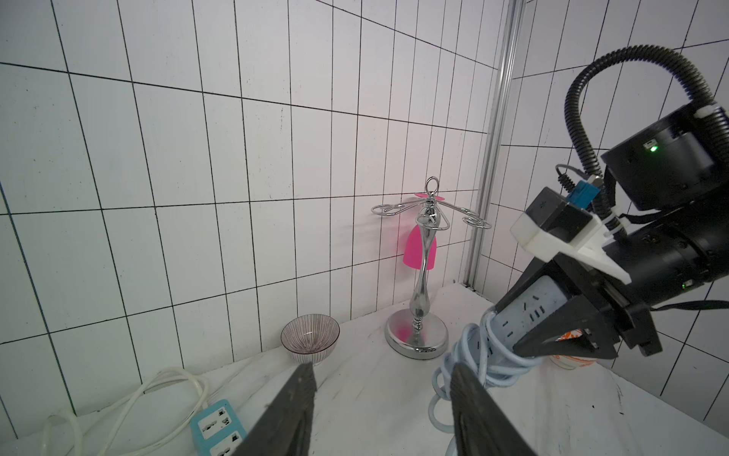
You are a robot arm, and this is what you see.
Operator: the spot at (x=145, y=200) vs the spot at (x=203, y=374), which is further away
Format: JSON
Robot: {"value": "spot at (x=203, y=374)"}
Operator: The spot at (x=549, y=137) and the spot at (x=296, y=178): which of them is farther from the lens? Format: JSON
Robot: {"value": "spot at (x=549, y=137)"}
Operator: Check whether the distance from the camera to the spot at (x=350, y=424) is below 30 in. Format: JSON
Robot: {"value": true}
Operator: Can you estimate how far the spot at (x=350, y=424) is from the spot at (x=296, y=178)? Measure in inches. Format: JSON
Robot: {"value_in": 15.9}
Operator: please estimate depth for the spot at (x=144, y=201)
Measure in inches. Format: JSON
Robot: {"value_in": 14.9}
